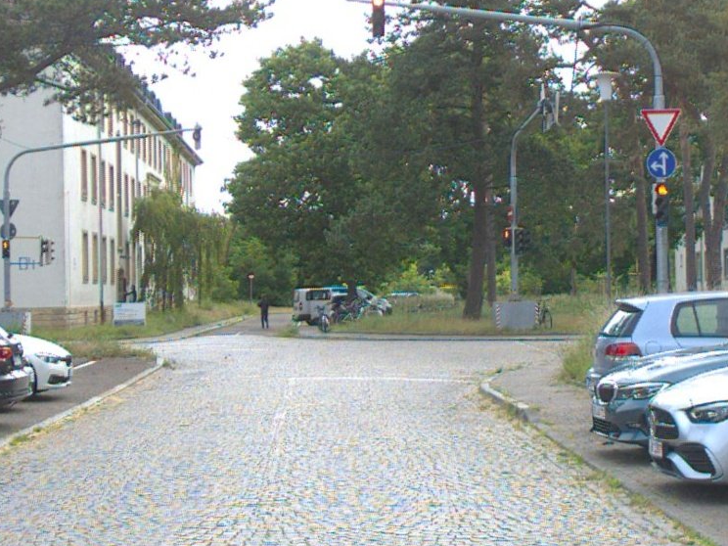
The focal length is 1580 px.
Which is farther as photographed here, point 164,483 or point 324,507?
point 164,483

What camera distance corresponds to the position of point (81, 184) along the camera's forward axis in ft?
227

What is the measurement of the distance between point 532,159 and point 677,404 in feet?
148

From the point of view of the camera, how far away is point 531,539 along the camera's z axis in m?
9.99

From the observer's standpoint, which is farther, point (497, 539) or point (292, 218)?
point (292, 218)

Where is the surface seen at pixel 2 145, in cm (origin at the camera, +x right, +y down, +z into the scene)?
(-1475, -496, 6487)

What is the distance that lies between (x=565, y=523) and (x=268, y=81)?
219 feet

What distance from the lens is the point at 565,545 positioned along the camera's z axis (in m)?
9.63

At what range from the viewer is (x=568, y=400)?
2045 cm

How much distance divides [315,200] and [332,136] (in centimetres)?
286

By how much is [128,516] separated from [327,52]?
2580 inches

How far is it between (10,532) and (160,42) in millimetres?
24444

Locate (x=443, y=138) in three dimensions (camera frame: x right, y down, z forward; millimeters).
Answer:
(2999, -4784, 59091)

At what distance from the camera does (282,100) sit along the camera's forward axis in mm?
75468

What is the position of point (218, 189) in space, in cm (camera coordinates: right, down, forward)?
(-694, -382, 7568)

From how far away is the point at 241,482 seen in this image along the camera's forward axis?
42.0 ft

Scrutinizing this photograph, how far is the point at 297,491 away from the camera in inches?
475

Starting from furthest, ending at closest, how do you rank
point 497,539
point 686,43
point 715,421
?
point 686,43 > point 715,421 > point 497,539

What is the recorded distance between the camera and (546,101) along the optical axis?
158 feet

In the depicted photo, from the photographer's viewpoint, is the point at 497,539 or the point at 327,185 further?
the point at 327,185

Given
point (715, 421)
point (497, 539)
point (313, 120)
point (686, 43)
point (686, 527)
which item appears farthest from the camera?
point (313, 120)

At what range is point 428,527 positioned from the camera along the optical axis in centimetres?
1023

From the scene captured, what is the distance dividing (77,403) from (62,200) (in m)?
42.1
